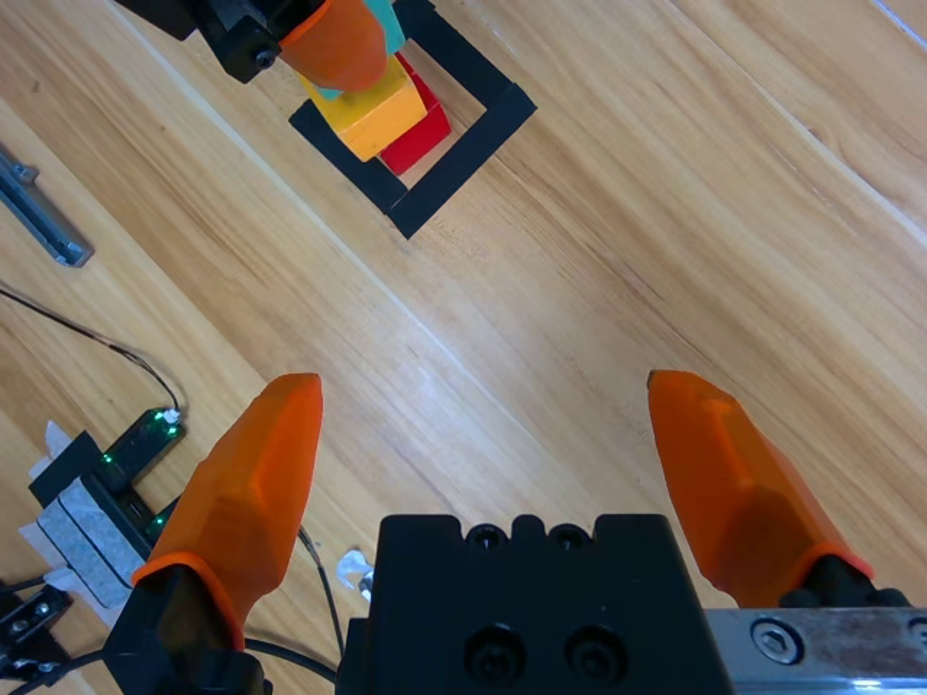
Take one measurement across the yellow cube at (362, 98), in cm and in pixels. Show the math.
Real span ≈ 3.9 cm
Endpoints: (328, 122), (403, 70)
Apparent span = sqrt((403 - 328)^2 + (122 - 70)^2) = 91 px
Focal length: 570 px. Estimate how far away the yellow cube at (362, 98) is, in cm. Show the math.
Depth = focal length * real span / apparent span = 570 * 3.9 / 91 = 24.4 cm
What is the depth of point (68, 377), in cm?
35.5
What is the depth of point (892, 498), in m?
0.295
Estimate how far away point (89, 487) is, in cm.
33.4
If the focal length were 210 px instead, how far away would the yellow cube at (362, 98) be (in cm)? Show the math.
Depth = focal length * real span / apparent span = 210 * 3.9 / 91 = 9.0 cm
